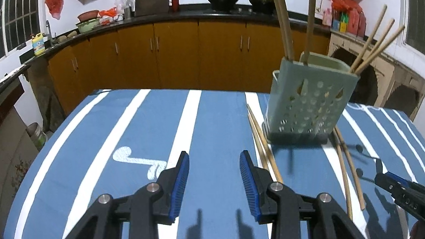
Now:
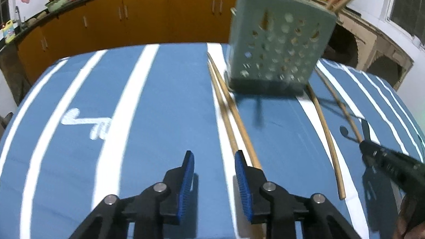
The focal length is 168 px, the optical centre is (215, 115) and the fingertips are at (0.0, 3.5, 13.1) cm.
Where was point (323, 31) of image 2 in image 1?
[346, 91]
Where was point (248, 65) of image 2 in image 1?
[284, 122]
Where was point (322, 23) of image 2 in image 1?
[346, 85]
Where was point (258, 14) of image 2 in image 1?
[296, 83]
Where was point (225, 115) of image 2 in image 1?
[265, 165]
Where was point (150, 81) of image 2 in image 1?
[197, 129]
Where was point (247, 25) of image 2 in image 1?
[287, 92]
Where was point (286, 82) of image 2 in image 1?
[314, 134]
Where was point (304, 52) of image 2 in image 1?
[329, 109]
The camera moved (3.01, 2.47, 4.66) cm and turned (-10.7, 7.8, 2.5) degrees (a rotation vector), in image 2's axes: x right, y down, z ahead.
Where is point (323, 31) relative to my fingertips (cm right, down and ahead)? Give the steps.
In image 1: (346, 91)
Lens distortion: too large to triangulate
Depth by eye ≈ 16.0 cm
Right of the camera ≈ 13.7 cm
Down from the camera ≈ -10.5 cm
Offset = (right, down, depth) - fingertips = (13.7, -10.5, 16.0) - (0.0, 3.5, 13.1) = (13.7, -14.0, 2.9) cm
Is that point where the fingertips would close? no
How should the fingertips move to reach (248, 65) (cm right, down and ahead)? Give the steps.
In image 1: (284, 122)
Lens distortion: too large to triangulate
Depth by eye ≈ 20.4 cm
Right of the camera ≈ 4.3 cm
Down from the camera ≈ -6.3 cm
Offset = (right, down, depth) - fingertips = (4.3, -6.3, 20.4) - (0.0, 3.5, 13.1) = (4.3, -9.8, 7.3) cm
Is that point where the fingertips would close? no
